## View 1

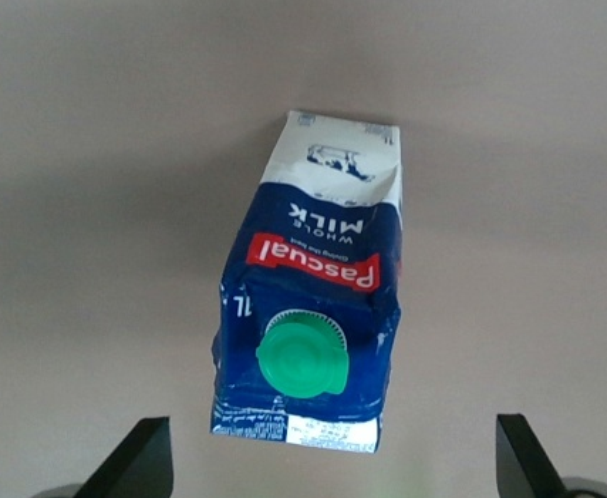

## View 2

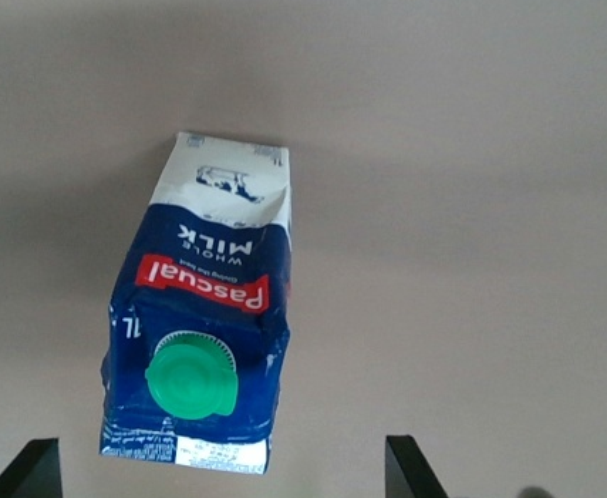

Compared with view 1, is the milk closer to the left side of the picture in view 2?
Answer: Yes
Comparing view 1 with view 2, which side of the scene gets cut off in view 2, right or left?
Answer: Left
